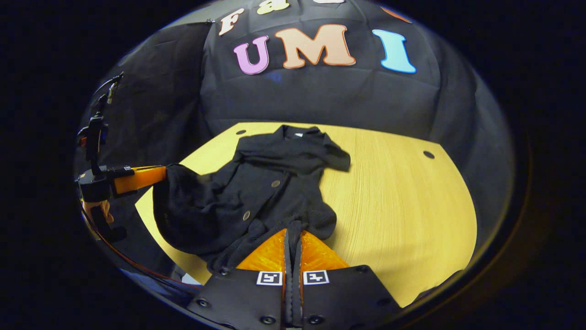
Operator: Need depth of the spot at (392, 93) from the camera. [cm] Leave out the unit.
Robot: 43.3
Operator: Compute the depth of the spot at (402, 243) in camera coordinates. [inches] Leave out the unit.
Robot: 7.2
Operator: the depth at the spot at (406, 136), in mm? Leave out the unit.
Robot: 511
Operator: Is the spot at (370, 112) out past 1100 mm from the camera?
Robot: No.
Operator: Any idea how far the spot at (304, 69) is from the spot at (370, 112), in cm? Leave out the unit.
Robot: 38.7
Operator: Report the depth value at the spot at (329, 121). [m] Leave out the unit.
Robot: 0.685
